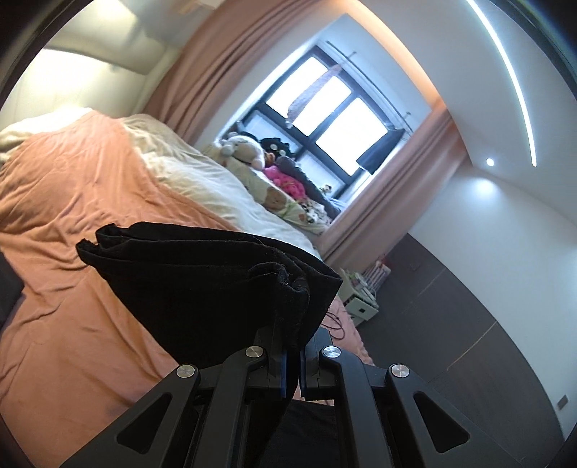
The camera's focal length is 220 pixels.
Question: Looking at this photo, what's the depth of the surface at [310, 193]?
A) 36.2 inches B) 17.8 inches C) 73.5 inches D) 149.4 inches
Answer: C

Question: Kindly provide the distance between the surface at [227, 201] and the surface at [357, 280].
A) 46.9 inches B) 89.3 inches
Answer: A

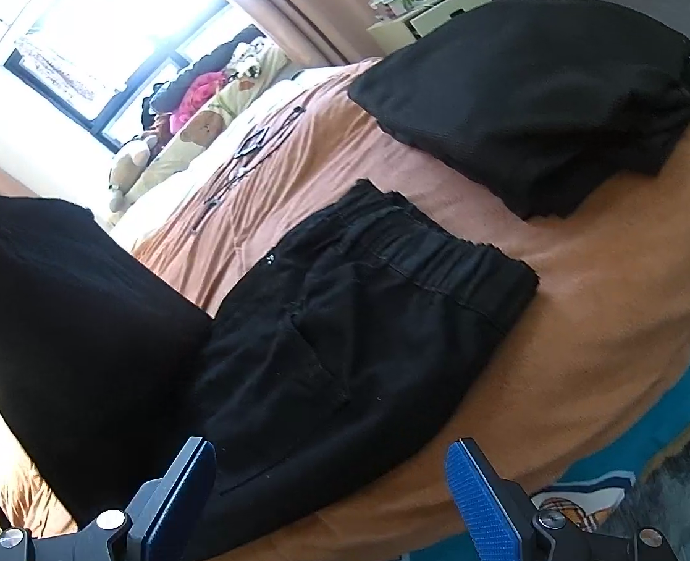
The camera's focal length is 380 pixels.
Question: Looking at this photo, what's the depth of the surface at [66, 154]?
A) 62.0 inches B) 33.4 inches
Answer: A

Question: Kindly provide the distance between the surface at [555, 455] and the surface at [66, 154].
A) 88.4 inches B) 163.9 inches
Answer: A

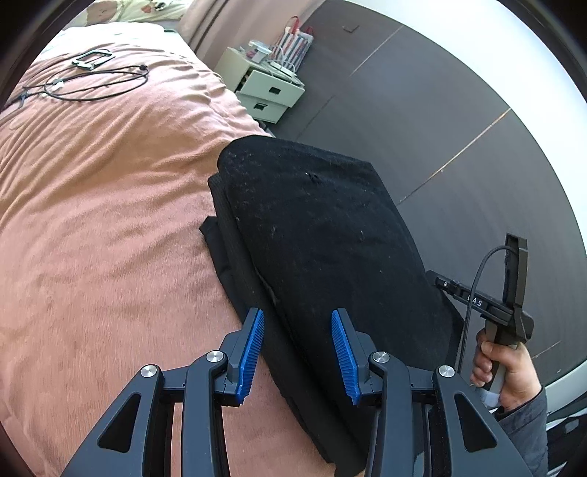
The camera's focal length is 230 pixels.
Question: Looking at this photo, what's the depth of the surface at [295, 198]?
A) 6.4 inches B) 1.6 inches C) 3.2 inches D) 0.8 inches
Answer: A

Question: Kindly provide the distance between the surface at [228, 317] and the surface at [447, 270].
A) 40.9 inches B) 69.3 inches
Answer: A

